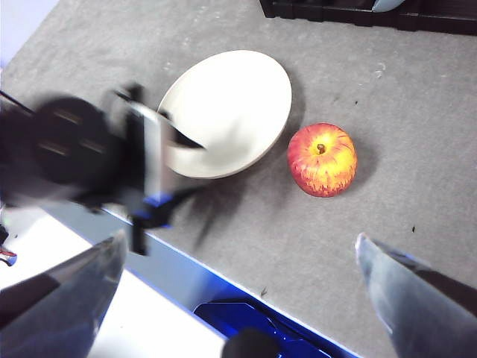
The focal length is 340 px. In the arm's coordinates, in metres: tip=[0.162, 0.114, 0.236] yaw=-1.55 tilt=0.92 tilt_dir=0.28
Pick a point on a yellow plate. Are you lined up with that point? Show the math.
Yellow plate: pixel (232, 98)
Going straight down, the gripper lands at: (316, 315)
Offset right in the picture ≈ -0.092 m
Offset up in the picture ≈ 0.293 m
Picture right, in the arm's axes = (cos(yaw), sin(yaw)) = (cos(-1.55), sin(-1.55)) = (0.021, -1.000)
Picture up, in the arm's axes = (-sin(yaw), cos(yaw)) = (1.000, 0.021)
Move = offset right × picture right + offset up × picture up = -0.092 × (0.021, -1.000) + 0.293 × (1.000, 0.021) = (0.291, 0.098) m
Goal = tip + move = (0.162, 0.114) + (0.291, 0.098) = (0.453, 0.212) m
Length of the move = √(0.291² + 0.098²) = 0.307 m
Lined up (within 0.02 m)? 0.307 ≥ 0.02, so no
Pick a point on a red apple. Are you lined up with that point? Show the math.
Red apple: pixel (322, 158)
Going straight down, the gripper lands at: (316, 315)
Offset right in the picture ≈ 0.027 m
Offset up in the picture ≈ 0.131 m
Picture right, in the arm's axes = (cos(yaw), sin(yaw)) = (cos(-1.55), sin(-1.55)) = (0.021, -1.000)
Picture up, in the arm's axes = (-sin(yaw), cos(yaw)) = (1.000, 0.021)
Move = offset right × picture right + offset up × picture up = 0.027 × (0.021, -1.000) + 0.131 × (1.000, 0.021) = (0.132, -0.024) m
Goal = tip + move = (0.162, 0.114) + (0.132, -0.024) = (0.294, 0.090) m
Length of the move = √(0.132² + (-0.024)²) = 0.134 m
Lined up (within 0.02 m)? 0.134 ≥ 0.02, so no
